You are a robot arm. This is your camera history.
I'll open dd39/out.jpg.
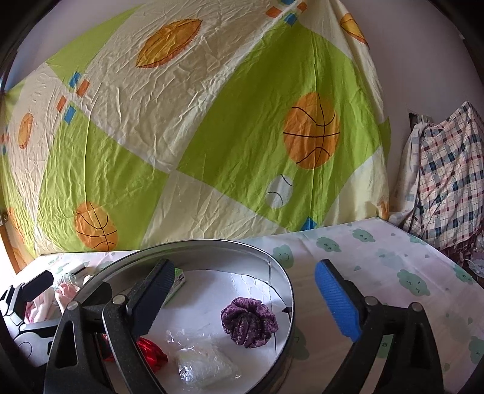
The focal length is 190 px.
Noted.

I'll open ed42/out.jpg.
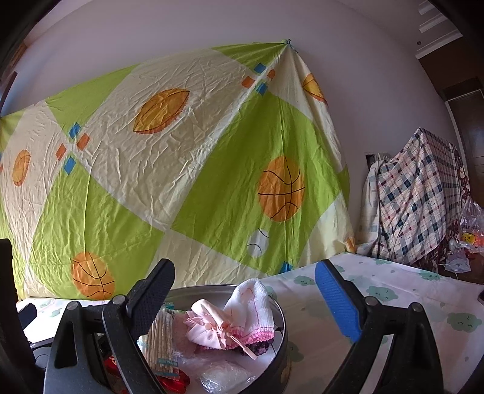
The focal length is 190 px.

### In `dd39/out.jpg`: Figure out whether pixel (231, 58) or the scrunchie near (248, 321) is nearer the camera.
scrunchie near (248, 321)

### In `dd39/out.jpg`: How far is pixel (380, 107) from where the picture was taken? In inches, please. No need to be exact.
12

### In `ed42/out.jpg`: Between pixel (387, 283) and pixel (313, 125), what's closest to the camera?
pixel (387, 283)

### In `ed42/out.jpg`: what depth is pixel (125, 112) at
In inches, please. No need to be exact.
14

